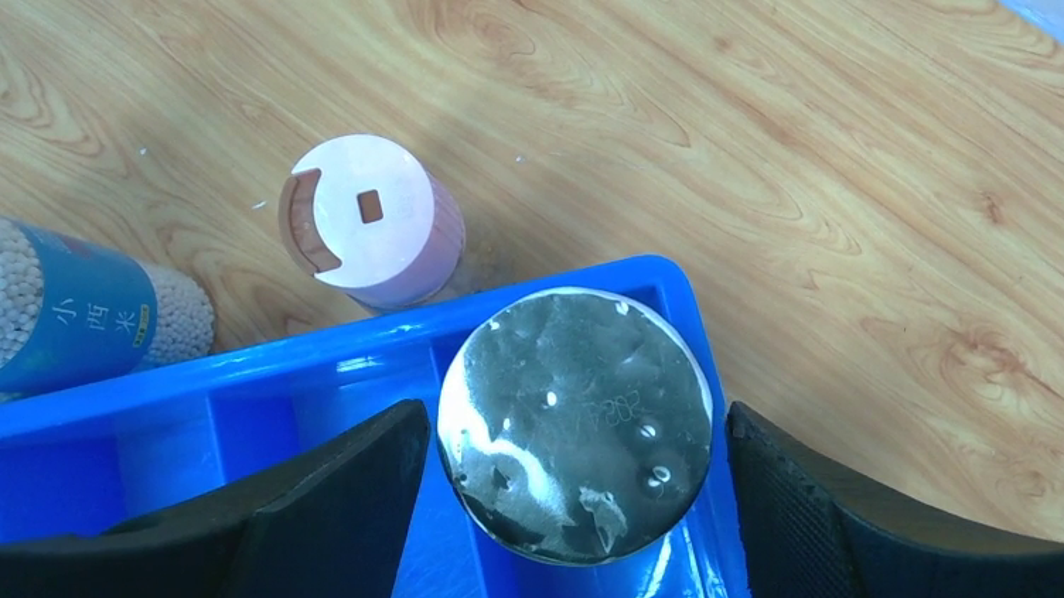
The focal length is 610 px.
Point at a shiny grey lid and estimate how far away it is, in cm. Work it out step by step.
Pixel: (576, 396)
Edge pixels: (510, 305), (642, 547)
Size in pixels = √((642 − 510)² + (547 − 305)²) = 276 px
True size ≈ 5.3 cm
Distance from the camera = focal length × true size / size in pixels = 610 × 5.3 / 276 = 11.7 cm
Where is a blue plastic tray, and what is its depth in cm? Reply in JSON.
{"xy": [126, 444], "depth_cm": 26.8}
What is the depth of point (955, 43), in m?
0.29
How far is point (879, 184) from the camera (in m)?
0.29
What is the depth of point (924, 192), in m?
0.28
